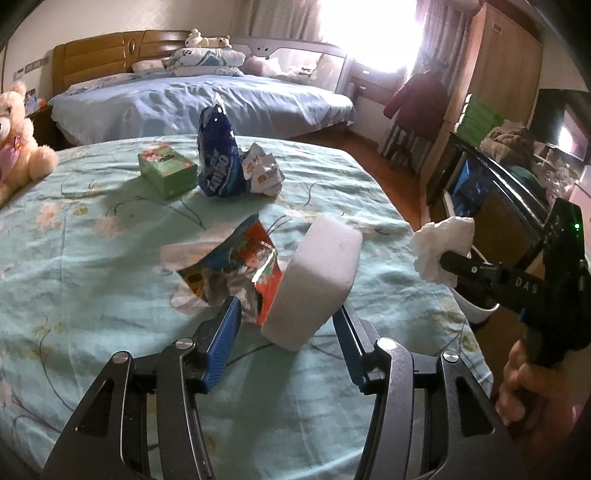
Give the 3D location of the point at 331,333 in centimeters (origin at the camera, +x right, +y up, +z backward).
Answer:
(3.5, -6.8, -16.0)

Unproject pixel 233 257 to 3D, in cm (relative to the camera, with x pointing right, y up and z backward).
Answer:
(-3.3, -1.0, -14.5)

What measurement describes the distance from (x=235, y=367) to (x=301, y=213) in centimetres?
18.3

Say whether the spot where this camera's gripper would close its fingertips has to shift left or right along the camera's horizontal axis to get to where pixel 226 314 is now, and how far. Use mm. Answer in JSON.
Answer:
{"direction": "left", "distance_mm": 26}

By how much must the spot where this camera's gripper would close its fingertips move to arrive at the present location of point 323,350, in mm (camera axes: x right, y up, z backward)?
(28, -42, -17)

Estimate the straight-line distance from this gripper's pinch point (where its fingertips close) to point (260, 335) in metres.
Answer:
0.04

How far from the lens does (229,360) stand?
0.13m

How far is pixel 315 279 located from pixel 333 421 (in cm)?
10.2

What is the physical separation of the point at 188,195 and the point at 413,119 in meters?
2.25

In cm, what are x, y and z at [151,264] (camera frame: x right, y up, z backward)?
(-11.3, -1.9, -17.0)

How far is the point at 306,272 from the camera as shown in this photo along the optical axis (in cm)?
9.3

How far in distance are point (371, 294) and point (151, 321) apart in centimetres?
18.4

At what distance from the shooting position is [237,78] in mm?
1392

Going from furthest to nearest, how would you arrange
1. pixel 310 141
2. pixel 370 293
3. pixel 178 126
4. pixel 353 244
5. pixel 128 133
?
1. pixel 310 141
2. pixel 178 126
3. pixel 128 133
4. pixel 370 293
5. pixel 353 244

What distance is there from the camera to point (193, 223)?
21.6 centimetres

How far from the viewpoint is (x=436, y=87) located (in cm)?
138.2

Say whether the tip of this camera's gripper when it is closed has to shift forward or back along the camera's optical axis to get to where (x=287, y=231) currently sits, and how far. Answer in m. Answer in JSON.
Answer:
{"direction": "forward", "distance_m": 0.103}

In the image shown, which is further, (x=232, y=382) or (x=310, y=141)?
(x=310, y=141)

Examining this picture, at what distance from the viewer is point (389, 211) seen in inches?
12.47

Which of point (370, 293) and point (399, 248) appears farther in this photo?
point (399, 248)

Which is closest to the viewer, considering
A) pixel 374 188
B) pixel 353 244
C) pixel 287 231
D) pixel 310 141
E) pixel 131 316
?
pixel 353 244

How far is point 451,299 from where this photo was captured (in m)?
0.21

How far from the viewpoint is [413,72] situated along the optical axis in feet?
5.13

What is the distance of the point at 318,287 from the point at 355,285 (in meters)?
0.12

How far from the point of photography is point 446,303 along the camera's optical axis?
202 millimetres

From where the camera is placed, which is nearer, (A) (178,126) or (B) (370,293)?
(B) (370,293)

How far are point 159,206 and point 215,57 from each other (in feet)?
5.92
